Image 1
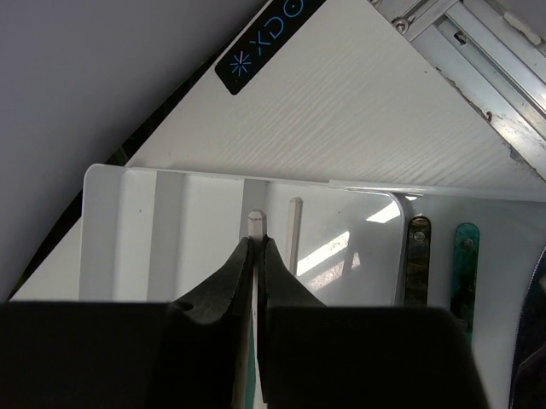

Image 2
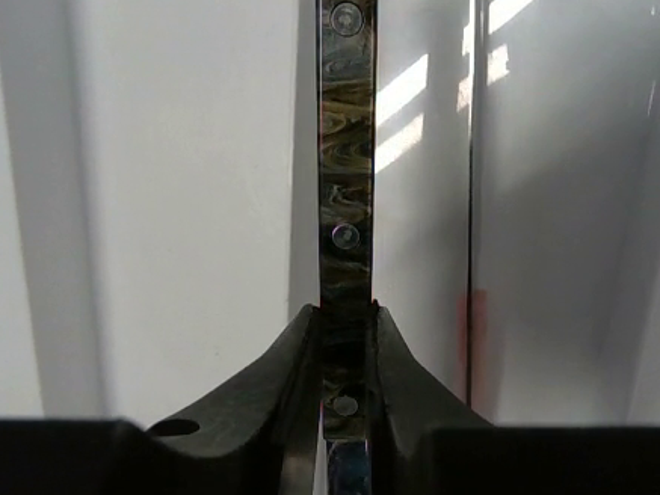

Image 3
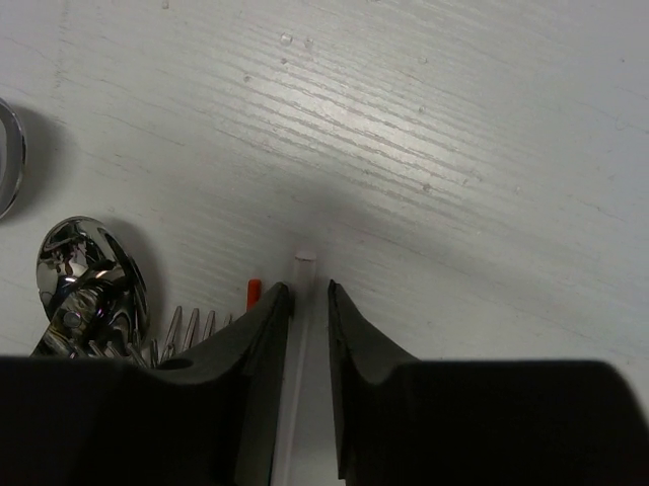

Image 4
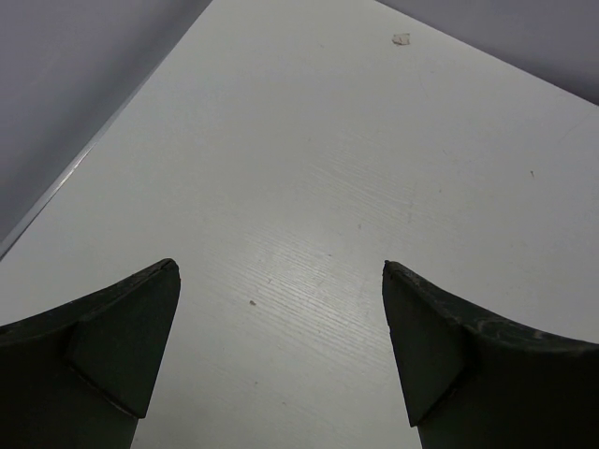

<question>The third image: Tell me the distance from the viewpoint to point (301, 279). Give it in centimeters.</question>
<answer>15.0 centimetres</answer>
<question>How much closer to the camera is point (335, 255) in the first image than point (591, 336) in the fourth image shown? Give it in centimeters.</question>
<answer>20.1 centimetres</answer>
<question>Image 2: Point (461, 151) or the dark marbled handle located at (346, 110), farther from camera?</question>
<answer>point (461, 151)</answer>
